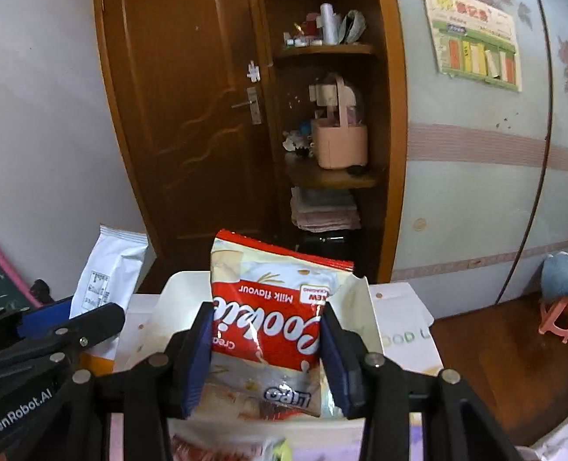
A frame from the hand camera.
How far would I have to move to get from the spot at (x=180, y=93) to the red cookie bag at (x=269, y=305) in a straight line? Answer: 1.402 m.
which is nearer, the red cookie bag at (x=269, y=305) or the spot at (x=172, y=207) Answer: The red cookie bag at (x=269, y=305).
In the actual world, the spot at (x=172, y=207) is how far from the spot at (x=271, y=196)? Answer: 0.607 m.
is the spot at (x=262, y=319) further away than 0.2 m from cam
True or false? Answer: False.
In terms of distance from the camera, does the spot at (x=281, y=183) exceed the spot at (x=318, y=26)? True or false? Answer: True.
distance camera the spot at (x=180, y=93) Answer: 1.178 m.
